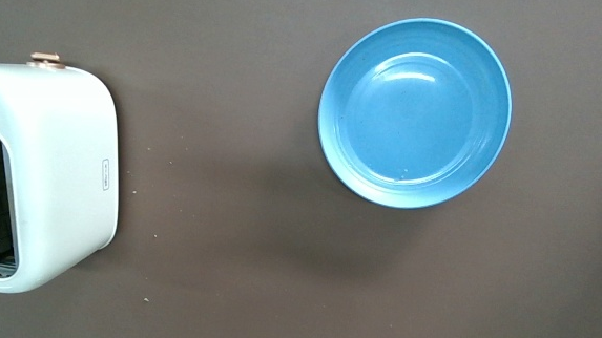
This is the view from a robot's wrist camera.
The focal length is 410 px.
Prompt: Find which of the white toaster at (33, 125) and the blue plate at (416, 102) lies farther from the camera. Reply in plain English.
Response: Ranking the white toaster at (33, 125) and the blue plate at (416, 102) by depth, the farther comes out as the blue plate.

